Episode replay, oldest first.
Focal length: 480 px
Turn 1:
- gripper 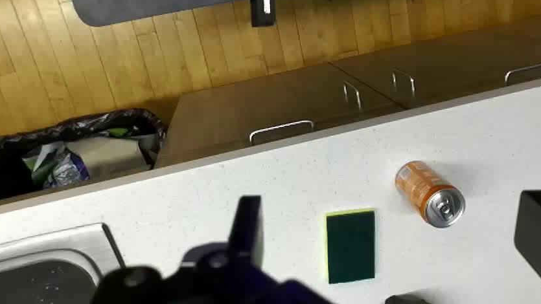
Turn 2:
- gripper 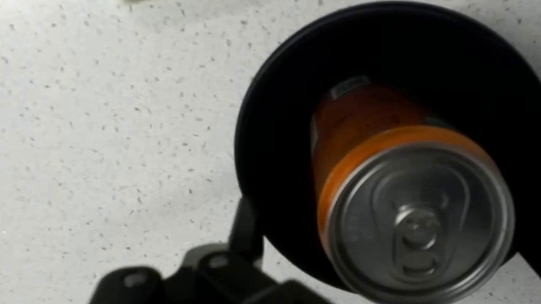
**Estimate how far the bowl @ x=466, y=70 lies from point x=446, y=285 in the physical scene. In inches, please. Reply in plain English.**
The 3D distance between point x=446, y=285 and the bowl @ x=466, y=70 comes to 2.9in.

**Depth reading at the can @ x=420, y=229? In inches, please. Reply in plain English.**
The can @ x=420, y=229 has a depth from the camera of 4.9in.

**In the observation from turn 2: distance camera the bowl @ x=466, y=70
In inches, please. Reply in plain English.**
The z-distance from the camera to the bowl @ x=466, y=70 is 6.4in.

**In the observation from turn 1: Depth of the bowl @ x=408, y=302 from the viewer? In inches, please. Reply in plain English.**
The bowl @ x=408, y=302 has a depth from the camera of 28.6in.

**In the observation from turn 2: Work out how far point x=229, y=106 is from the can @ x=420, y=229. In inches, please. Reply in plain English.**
A straight line from point x=229, y=106 to the can @ x=420, y=229 would be 5.8in long.

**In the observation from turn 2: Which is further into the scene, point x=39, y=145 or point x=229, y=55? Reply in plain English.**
Between point x=39, y=145 and point x=229, y=55, the greater distance from the camera belongs to point x=39, y=145.

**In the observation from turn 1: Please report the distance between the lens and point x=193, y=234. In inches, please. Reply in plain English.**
As far as I can tell, point x=193, y=234 is 25.8in from the camera.

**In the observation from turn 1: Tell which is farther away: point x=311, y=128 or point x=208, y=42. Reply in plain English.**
For point x=311, y=128 versus point x=208, y=42, the deeper object is point x=208, y=42.

